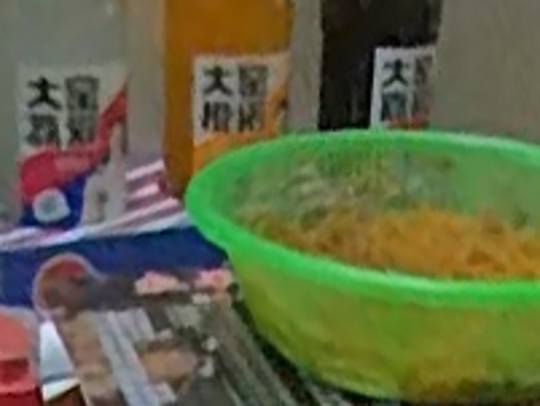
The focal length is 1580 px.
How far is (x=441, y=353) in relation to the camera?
52.5 centimetres

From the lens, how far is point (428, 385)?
0.53 metres

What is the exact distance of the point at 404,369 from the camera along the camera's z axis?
0.52 m

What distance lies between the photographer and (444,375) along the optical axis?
532mm

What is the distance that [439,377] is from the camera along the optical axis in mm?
532
